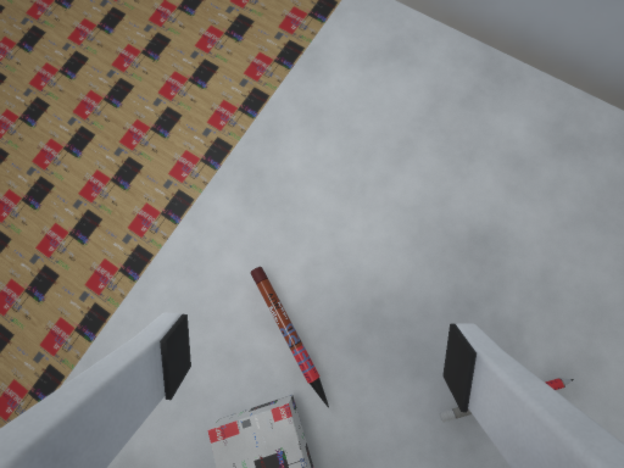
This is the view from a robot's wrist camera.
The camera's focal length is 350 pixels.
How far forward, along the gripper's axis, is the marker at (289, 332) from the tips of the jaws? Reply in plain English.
17.9 cm ahead.
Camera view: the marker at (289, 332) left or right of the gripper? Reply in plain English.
That's left.
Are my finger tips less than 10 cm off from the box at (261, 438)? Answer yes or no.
No
